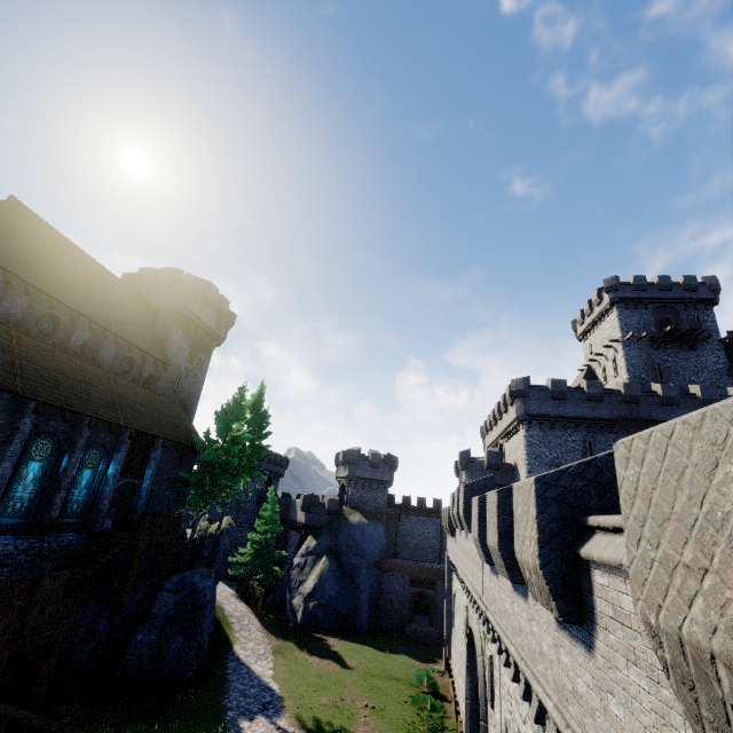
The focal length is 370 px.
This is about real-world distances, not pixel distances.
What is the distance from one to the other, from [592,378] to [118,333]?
4994 centimetres

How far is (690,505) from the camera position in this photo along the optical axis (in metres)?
2.05

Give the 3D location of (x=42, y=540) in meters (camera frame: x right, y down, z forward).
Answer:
(-15.49, 8.31, 17.55)

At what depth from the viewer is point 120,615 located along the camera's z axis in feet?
67.5

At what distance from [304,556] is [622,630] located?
40432 mm

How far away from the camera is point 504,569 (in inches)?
303

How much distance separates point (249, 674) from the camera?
23922mm

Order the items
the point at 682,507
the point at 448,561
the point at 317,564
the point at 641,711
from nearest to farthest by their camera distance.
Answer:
the point at 682,507 < the point at 641,711 < the point at 448,561 < the point at 317,564

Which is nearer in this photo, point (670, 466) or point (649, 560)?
point (670, 466)

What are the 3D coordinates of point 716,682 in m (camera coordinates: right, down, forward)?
(1.82, 1.64, 1.91)

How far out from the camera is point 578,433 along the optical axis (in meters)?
32.5

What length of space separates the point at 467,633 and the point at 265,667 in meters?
16.3

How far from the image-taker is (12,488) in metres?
16.5

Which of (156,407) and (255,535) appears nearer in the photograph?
(156,407)

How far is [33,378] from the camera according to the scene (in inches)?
680

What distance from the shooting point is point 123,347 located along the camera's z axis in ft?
84.4

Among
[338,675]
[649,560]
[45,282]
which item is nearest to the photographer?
[649,560]

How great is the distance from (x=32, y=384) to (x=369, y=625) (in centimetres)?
3372

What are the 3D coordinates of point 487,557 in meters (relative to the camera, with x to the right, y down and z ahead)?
(3.39, 5.35, 10.27)

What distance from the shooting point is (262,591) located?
1280 inches

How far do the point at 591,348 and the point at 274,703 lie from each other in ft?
161

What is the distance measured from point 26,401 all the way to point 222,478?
40.6 ft

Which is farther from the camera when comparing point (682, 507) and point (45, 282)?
point (45, 282)
